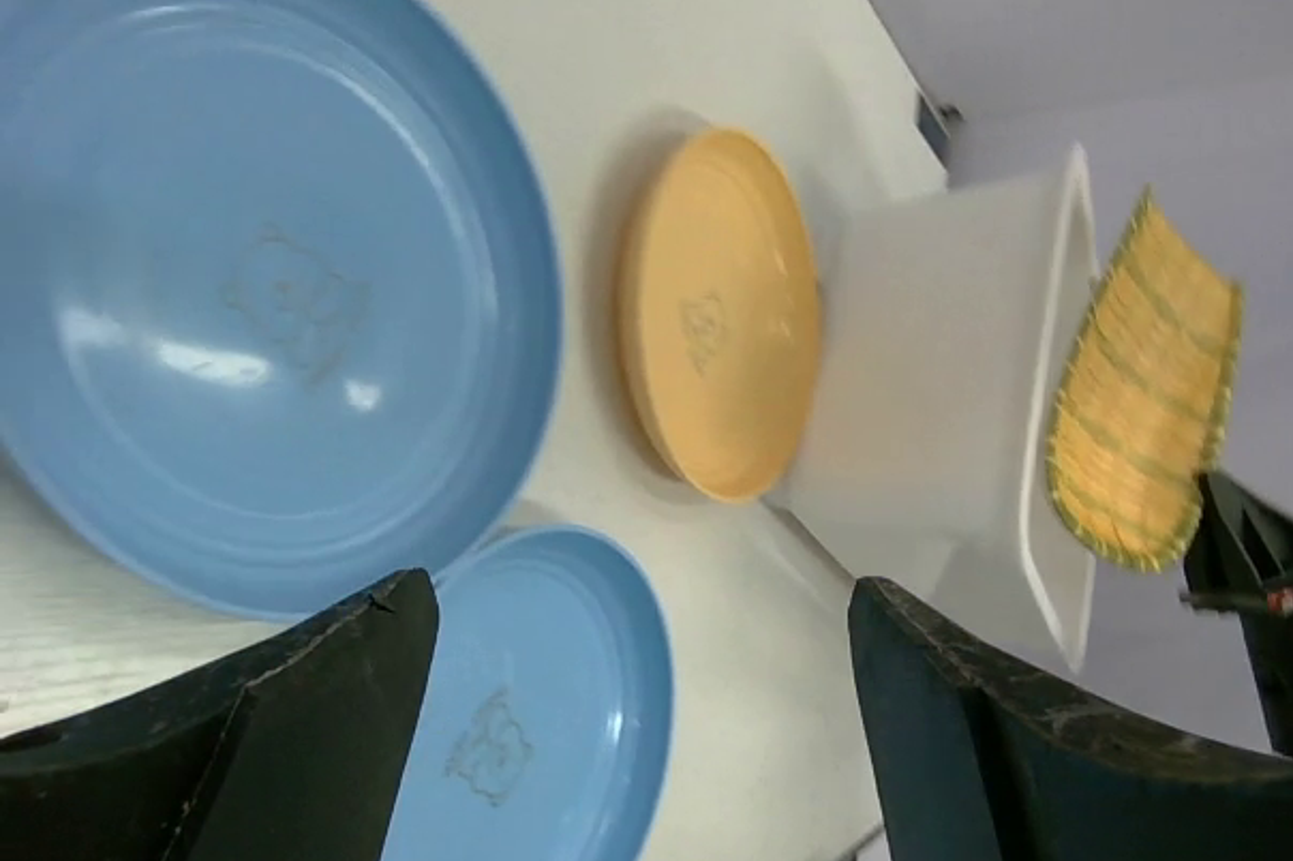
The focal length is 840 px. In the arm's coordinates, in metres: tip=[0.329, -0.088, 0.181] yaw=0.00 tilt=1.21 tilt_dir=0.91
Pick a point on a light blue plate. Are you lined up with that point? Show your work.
Light blue plate: at (283, 292)
Where the gripper would land, going straight down: (175, 543)
Gap right in the image: about 0.035 m
Gap up in the image: about 0.075 m
Image right, in the arm's axes = (cos(yaw), sin(yaw)) = (cos(0.00), sin(0.00)) = (1.000, 0.000)
Image up, in the arm's axes = (-sin(yaw), cos(yaw)) = (0.000, 1.000)
Move = gap right * image right + gap up * image up = 0.035 * (1.000, 0.000) + 0.075 * (0.000, 1.000) = (0.035, 0.075) m
Goal = tip + move = (0.329, -0.088) + (0.035, 0.075) = (0.364, -0.013) m
Distance to move = sqrt(0.035^2 + 0.075^2) = 0.083 m
Lined up (within 0.02 m)? 0.083 >= 0.02, so no
